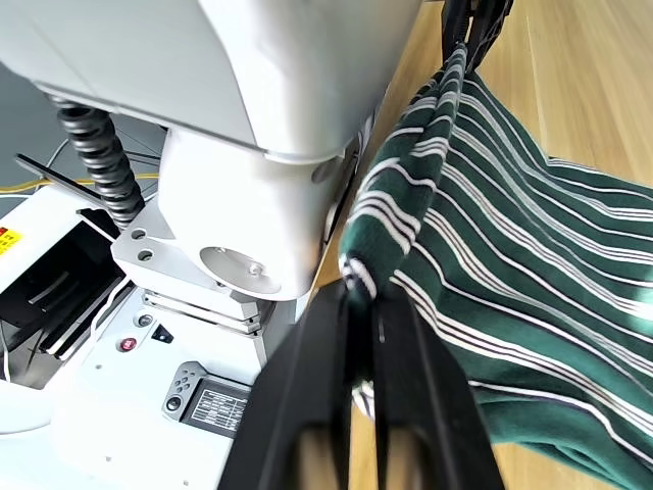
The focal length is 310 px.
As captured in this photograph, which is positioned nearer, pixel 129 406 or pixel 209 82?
pixel 209 82

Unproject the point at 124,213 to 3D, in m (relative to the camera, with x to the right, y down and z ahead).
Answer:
(-0.162, -0.037, 0.238)

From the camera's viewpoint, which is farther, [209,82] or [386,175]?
[386,175]

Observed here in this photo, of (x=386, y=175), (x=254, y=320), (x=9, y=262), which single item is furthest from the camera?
(x=9, y=262)

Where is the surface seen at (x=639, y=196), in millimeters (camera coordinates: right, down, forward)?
(217, -47, 218)

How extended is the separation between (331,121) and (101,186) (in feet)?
0.693

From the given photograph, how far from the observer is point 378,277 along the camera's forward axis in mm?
83

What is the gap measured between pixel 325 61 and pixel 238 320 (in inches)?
8.62

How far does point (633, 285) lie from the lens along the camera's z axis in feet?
0.611

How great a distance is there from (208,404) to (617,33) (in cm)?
85.3

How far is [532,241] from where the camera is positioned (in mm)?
181

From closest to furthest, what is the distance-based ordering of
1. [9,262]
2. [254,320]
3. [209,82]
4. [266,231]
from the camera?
[209,82], [266,231], [254,320], [9,262]

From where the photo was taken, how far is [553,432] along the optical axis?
12.9cm

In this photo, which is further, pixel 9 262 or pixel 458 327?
pixel 9 262

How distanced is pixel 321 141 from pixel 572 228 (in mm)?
192

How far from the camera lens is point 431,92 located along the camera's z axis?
6.75 inches

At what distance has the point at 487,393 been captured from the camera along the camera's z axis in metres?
0.132

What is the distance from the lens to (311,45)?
0.237 ft

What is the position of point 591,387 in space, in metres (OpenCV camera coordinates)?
(0.118, 0.058, 0.142)

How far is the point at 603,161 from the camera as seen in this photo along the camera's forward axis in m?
0.253

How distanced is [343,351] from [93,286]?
86.7cm

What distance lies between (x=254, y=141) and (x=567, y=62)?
0.417 m

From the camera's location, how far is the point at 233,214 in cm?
14.1
